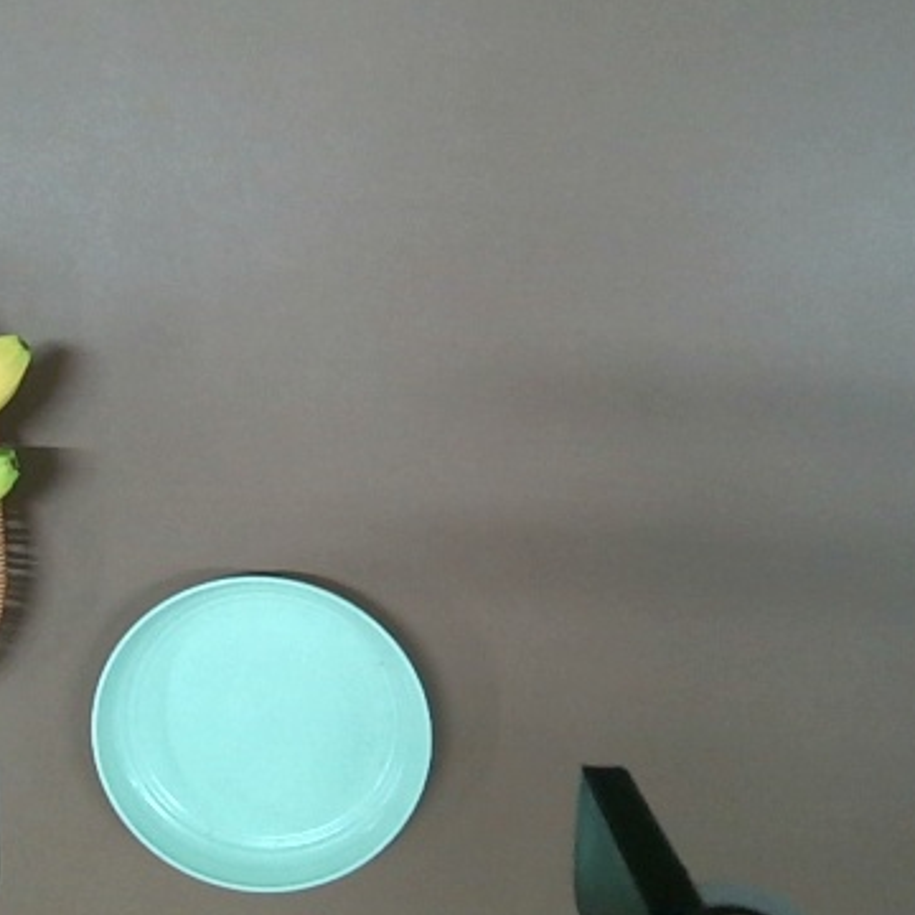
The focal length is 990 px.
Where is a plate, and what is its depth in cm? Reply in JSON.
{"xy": [263, 728], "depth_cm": 59.3}
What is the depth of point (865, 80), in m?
0.52
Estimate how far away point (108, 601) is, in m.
0.59
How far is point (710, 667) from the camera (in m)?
0.58
